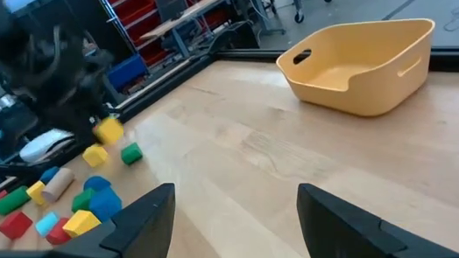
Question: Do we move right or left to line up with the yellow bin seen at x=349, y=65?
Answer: right

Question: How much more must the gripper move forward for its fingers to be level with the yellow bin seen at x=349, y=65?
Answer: 11.9 in

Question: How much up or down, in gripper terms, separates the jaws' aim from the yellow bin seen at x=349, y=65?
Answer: up by 0.8 in

